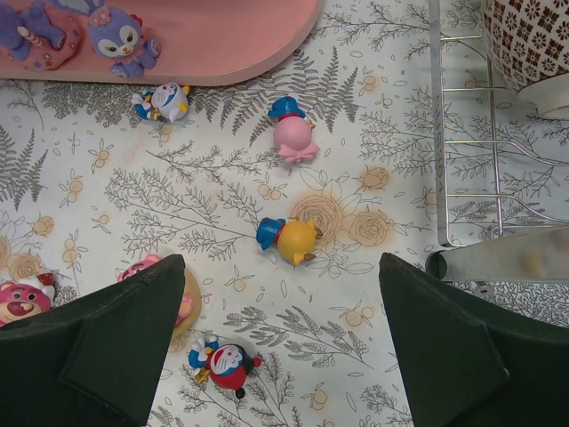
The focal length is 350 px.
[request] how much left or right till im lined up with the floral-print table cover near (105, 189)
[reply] Left by 15.5 cm.
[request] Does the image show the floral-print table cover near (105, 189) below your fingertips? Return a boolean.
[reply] False.
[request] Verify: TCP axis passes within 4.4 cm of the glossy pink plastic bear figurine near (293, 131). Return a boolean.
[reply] True
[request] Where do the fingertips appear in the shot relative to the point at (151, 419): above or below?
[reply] Above.
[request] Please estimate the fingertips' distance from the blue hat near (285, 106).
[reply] 15.9 cm.
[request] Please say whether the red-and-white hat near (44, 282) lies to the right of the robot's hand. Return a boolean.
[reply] False
